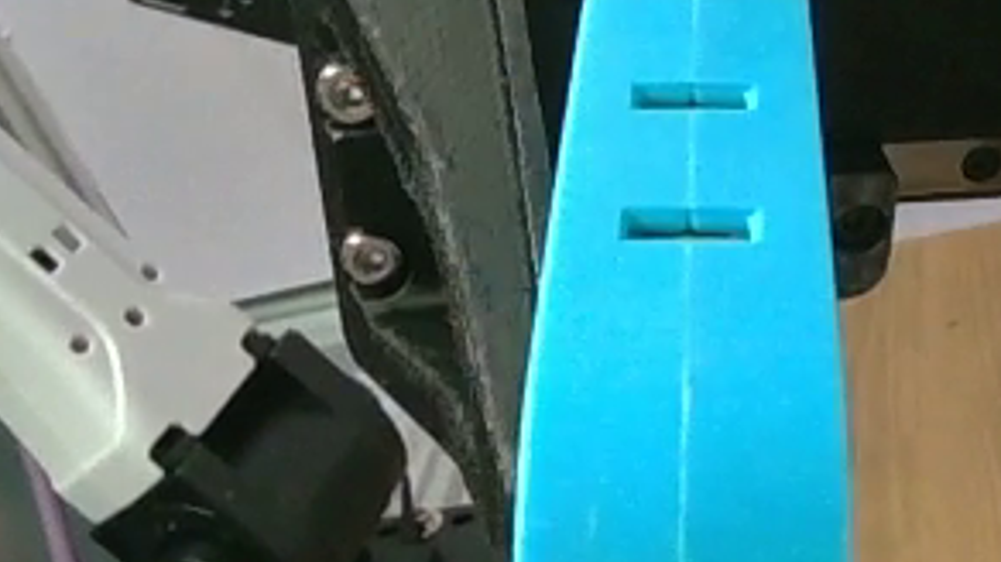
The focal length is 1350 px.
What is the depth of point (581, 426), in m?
0.07
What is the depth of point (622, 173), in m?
0.08
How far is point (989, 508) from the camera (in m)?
0.48
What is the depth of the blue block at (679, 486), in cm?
6.6
